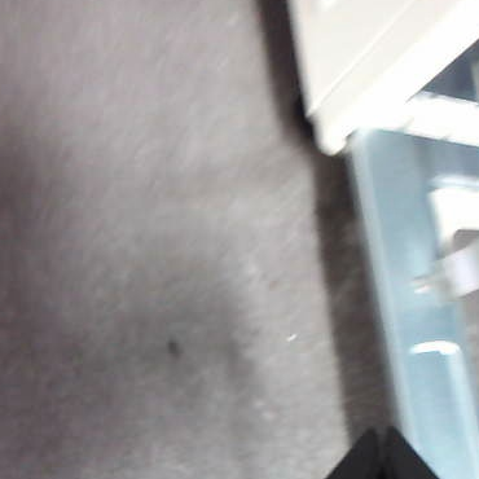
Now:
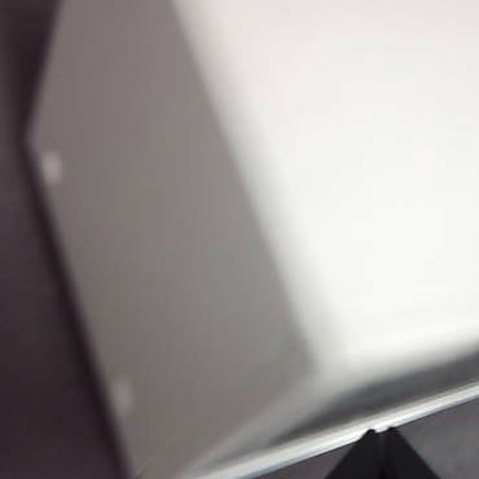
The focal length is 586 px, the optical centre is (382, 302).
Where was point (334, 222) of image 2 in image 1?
out of view
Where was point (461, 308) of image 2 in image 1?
out of view
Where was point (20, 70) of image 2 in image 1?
out of view
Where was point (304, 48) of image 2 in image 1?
out of view
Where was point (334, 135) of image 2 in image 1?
out of view
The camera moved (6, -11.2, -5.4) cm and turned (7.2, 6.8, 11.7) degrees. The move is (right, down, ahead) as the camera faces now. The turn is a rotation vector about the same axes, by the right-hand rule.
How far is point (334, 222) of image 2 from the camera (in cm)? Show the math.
In image 1: out of view, so can't triangulate
Estimated depth ≈ 15.4 cm
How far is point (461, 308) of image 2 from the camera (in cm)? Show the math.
In image 1: out of view, so can't triangulate
Estimated depth ≈ 16.9 cm
